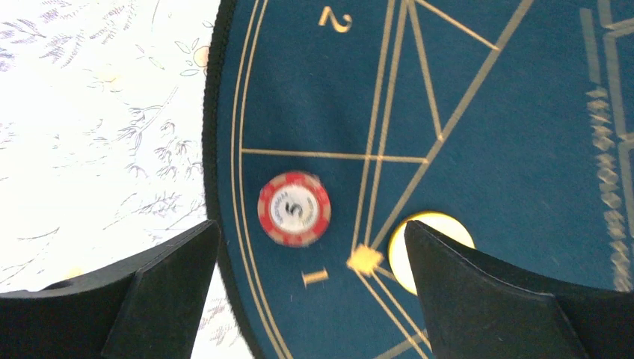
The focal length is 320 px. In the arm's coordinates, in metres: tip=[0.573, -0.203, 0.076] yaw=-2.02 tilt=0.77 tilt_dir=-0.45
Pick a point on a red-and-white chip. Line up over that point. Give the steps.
Red-and-white chip: pixel (294, 209)
Going straight down, the gripper lands at: (314, 211)
Gap right in the picture ≈ -0.011 m
Gap up in the picture ≈ 0.001 m
Picture right, in the arm's axes = (cos(yaw), sin(yaw)) = (cos(-2.02), sin(-2.02)) = (-0.434, -0.901)
Picture up, in the arm's axes = (-sin(yaw), cos(yaw)) = (0.901, -0.434)
Move = gap right × picture right + gap up × picture up = -0.011 × (-0.434, -0.901) + 0.001 × (0.901, -0.434) = (0.006, 0.009) m
New position = tip + move = (0.573, -0.203) + (0.006, 0.009) = (0.579, -0.194) m
Length of the move = √(0.006² + 0.009²) = 0.011 m
Lined up already (within 0.02 m)? 0.011 < 0.02, so yes
